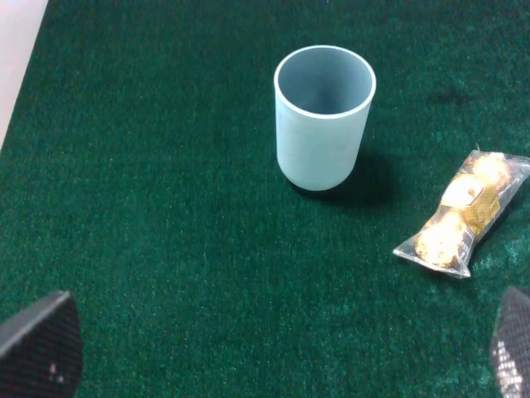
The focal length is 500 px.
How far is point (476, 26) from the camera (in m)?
0.544
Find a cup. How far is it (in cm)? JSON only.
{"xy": [323, 115], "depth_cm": 34.1}
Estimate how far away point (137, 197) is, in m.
0.428
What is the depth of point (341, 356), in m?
0.357
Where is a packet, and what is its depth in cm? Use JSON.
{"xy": [459, 215], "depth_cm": 38.2}
